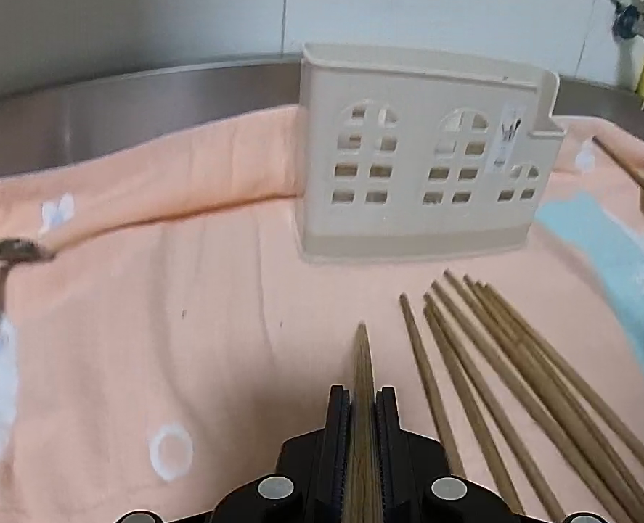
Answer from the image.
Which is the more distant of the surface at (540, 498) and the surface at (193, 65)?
The surface at (193, 65)
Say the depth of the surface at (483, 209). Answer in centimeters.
About 31.2 cm
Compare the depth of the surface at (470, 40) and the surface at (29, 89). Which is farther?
The surface at (470, 40)
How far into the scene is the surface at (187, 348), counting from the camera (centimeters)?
About 25.0 cm
